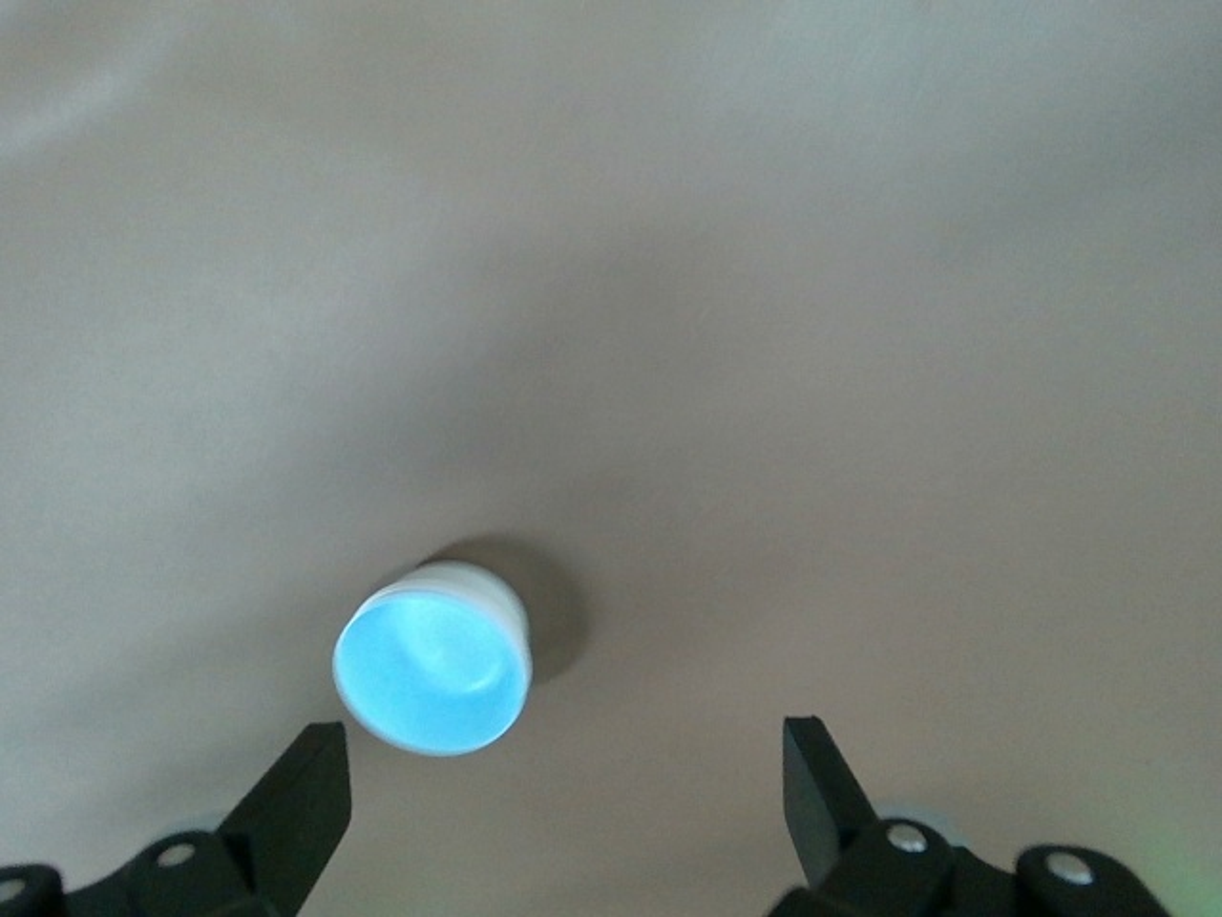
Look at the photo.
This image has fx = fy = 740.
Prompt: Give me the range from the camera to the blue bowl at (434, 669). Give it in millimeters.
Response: Its depth is about 484 mm.

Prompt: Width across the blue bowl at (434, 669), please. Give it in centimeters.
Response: The blue bowl at (434, 669): about 12.2 cm.

